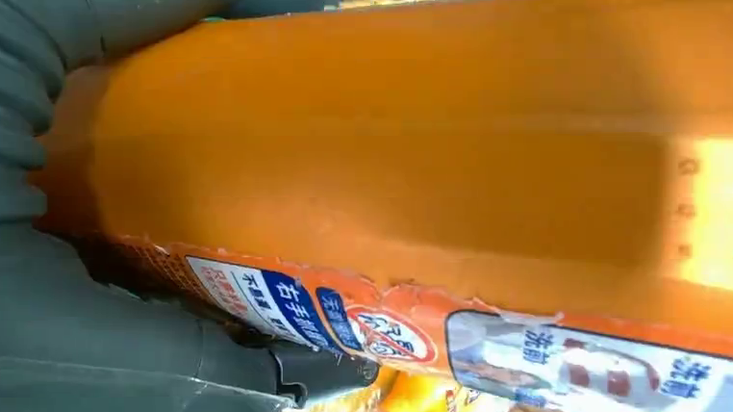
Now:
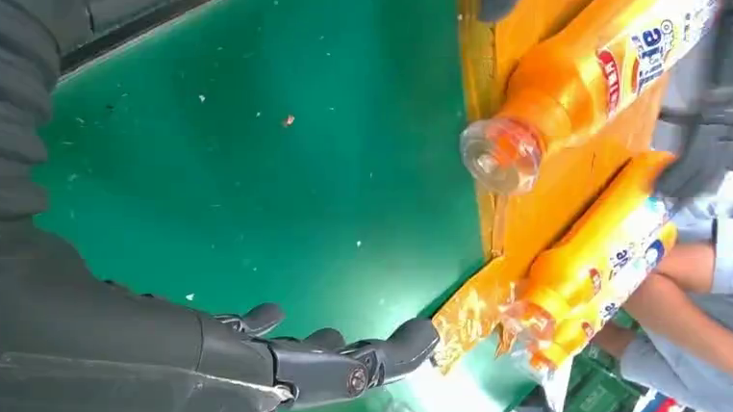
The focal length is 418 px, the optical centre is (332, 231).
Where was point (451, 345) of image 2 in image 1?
out of view
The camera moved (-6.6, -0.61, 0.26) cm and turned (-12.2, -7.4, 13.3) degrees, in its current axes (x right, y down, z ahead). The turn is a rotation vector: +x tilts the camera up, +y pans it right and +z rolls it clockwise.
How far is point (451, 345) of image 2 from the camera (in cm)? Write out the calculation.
Same point in image 1: out of view, so can't triangulate
Depth by eye ≈ 45.3 cm
